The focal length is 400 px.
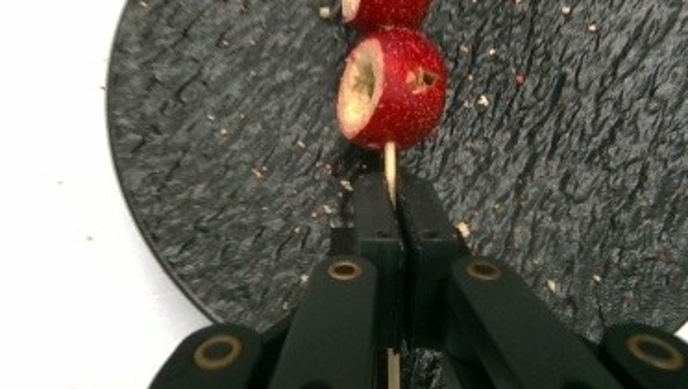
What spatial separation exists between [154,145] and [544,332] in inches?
4.48

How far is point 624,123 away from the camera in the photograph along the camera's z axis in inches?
5.26

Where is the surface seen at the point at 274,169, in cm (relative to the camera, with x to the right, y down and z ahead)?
(-2.2, -0.8, 12.9)

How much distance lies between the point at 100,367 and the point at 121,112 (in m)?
0.08

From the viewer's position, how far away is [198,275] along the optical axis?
0.11 m

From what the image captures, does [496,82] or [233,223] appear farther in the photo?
[496,82]

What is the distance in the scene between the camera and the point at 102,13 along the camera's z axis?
0.16 m

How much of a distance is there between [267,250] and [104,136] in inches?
3.13

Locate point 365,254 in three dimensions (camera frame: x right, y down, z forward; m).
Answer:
(0.004, 0.012, 0.078)

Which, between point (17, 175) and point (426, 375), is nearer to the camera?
point (426, 375)

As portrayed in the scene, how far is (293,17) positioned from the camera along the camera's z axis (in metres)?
0.14

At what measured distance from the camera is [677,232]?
11.8 cm

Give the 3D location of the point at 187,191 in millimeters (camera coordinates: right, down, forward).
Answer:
(-47, -1, 120)

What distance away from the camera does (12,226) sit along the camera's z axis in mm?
136

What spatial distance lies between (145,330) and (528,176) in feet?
0.44

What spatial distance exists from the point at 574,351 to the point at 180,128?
118 millimetres

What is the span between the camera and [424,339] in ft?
0.26

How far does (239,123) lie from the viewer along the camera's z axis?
132mm

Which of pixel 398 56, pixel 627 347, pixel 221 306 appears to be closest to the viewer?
pixel 627 347

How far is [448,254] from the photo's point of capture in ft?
0.25

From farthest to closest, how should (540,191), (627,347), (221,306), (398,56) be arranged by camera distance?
(540,191)
(221,306)
(398,56)
(627,347)

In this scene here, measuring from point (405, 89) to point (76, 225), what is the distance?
0.394ft

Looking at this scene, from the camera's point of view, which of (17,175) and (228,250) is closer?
(228,250)
